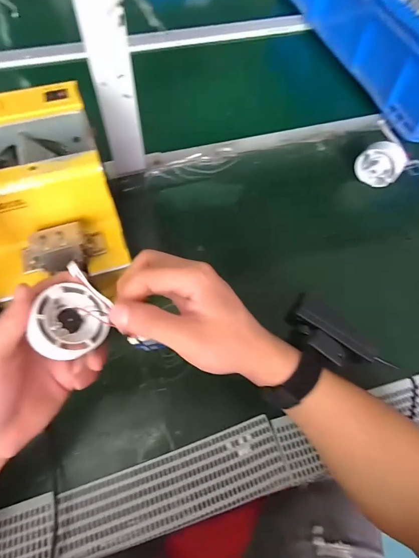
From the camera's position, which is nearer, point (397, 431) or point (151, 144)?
point (397, 431)

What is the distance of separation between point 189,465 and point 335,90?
2.332ft

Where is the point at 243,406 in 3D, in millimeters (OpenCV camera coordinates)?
(33, 124, 308)

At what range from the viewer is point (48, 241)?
11.04 inches

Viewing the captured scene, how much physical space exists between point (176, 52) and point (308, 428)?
0.730 meters

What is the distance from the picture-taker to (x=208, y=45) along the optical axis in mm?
682

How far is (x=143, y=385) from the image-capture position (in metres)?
0.323

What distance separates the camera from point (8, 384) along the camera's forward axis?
218 mm

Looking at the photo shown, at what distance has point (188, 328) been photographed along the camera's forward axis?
21.6cm

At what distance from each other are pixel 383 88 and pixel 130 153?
413 millimetres

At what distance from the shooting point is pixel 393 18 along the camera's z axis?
0.482 meters

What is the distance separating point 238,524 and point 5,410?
428 millimetres

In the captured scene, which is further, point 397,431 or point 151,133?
point 151,133

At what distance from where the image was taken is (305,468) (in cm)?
28.7

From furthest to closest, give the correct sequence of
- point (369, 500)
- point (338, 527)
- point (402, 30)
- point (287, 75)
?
point (287, 75), point (402, 30), point (338, 527), point (369, 500)

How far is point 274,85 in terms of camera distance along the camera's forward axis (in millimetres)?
702

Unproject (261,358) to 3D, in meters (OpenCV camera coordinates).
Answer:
(0.038, 0.058, 0.232)

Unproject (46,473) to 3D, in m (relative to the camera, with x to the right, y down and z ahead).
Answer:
(-0.141, 0.168, 0.272)

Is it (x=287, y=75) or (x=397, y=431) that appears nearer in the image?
(x=397, y=431)

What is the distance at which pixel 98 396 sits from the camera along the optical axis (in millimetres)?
312

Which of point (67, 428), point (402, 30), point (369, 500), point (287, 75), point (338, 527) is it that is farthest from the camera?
point (287, 75)

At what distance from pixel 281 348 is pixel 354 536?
1.208 feet

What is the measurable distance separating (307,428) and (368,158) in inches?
14.57
